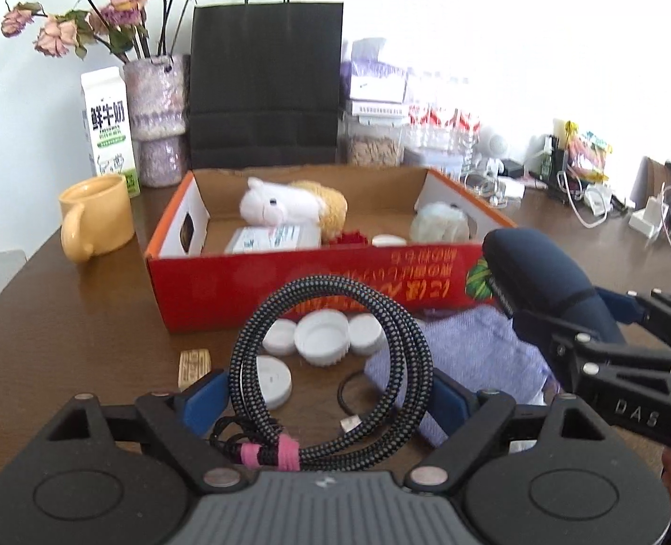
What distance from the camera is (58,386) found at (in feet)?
0.66

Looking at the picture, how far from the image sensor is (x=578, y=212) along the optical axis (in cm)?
63.9

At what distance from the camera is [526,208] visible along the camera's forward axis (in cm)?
60.5

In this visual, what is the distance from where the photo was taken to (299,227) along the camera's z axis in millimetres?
338

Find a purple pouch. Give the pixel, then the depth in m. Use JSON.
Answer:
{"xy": [481, 350], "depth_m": 0.241}

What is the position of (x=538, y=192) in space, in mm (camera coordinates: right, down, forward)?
(476, -192, 718)

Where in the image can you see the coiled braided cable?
(329, 364)

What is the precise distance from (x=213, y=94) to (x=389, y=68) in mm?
298

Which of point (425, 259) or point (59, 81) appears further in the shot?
point (59, 81)

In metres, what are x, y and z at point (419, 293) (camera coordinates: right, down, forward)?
(0.072, 0.018, 0.297)

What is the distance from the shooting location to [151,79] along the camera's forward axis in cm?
46.5

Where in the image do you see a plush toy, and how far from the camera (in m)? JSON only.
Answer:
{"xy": [291, 203], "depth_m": 0.351}

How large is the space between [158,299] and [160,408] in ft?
0.61

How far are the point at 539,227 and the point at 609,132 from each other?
24.58 inches

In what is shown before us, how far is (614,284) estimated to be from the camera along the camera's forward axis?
0.39 m

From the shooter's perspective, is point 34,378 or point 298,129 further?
point 298,129

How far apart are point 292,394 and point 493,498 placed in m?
0.19

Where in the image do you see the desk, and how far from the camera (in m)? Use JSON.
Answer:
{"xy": [68, 340], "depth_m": 0.243}

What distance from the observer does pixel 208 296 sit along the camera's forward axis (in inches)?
9.92

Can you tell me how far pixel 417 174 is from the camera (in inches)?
18.92

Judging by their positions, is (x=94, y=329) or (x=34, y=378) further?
(x=94, y=329)

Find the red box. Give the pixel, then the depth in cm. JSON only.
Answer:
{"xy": [266, 275], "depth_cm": 25.2}
